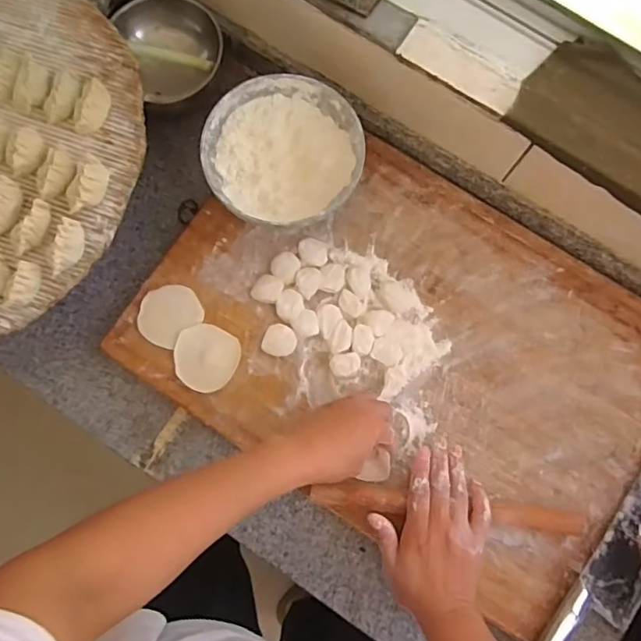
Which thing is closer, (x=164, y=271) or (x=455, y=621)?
(x=455, y=621)

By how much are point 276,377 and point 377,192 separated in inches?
9.78

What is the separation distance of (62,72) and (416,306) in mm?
439

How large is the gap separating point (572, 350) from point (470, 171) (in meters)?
0.234

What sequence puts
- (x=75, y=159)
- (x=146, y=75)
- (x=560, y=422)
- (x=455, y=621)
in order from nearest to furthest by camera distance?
1. (x=455, y=621)
2. (x=75, y=159)
3. (x=560, y=422)
4. (x=146, y=75)

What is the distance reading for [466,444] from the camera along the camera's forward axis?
58.6 cm

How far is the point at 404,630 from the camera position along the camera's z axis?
1.878 ft

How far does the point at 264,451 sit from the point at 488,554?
0.904 feet

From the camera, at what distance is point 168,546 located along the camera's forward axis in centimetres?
41.2

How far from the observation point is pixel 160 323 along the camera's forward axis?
604 millimetres

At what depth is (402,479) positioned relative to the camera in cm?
57.1

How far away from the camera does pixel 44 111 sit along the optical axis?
1.770 ft

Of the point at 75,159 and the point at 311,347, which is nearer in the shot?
the point at 75,159

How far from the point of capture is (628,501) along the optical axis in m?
0.565

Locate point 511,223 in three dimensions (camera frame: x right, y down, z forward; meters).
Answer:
(0.225, -0.114, 0.636)

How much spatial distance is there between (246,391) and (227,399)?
23 mm

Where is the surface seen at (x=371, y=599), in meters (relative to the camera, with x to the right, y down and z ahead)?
(0.055, 0.299, 0.579)

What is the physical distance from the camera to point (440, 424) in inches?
23.29

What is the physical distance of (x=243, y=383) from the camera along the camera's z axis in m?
0.597

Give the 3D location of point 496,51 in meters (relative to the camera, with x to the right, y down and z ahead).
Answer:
(0.172, -0.264, 0.529)

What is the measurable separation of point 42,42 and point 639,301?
70.9 centimetres

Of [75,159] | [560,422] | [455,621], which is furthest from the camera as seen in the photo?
[560,422]

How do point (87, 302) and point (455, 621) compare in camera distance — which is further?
point (87, 302)
